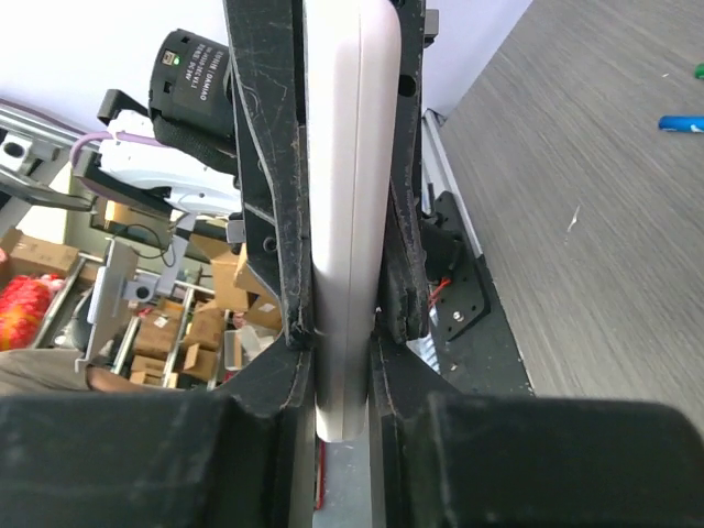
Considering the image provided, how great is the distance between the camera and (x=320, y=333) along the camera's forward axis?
0.11 metres

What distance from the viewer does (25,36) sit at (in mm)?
568

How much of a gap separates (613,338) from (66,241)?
12.173 feet

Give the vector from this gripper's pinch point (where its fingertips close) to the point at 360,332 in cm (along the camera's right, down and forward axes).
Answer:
(0.4, -0.1, -4.1)

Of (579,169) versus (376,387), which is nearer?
(376,387)

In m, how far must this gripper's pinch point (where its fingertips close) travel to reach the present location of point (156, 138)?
0.17

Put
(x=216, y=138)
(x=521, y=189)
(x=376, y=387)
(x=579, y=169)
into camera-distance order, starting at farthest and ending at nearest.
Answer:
(x=521, y=189) → (x=579, y=169) → (x=216, y=138) → (x=376, y=387)

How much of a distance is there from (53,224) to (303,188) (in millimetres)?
3816

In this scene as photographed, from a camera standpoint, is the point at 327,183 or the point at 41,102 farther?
the point at 41,102

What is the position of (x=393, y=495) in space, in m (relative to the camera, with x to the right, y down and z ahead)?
(0.006, 0.033, 0.060)

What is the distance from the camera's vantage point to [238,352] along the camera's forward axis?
3166 millimetres

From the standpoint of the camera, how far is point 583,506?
0.096 feet

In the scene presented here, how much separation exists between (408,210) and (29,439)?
0.09 meters

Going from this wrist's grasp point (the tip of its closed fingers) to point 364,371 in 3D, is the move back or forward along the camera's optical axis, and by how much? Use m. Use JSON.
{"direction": "back", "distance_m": 0.035}

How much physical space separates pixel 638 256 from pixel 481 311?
0.497 feet

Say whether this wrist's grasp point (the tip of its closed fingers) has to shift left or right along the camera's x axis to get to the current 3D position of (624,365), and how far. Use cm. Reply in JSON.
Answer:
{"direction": "right", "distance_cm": 18.6}

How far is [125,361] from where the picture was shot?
338.2cm

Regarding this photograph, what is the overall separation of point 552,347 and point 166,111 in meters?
0.32

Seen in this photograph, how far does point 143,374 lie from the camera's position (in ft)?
10.92

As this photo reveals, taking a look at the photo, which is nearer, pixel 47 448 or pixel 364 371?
pixel 47 448

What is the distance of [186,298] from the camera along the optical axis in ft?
12.62

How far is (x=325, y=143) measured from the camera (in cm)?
8.2

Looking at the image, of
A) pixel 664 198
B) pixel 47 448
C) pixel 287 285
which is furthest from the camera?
pixel 664 198

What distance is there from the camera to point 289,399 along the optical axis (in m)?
0.07

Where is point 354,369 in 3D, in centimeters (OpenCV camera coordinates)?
(0.0, 2.7, 11.2)

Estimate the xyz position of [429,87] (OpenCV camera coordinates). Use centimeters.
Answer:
(12.0, -27.9, 67.9)

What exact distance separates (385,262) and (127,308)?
870 millimetres
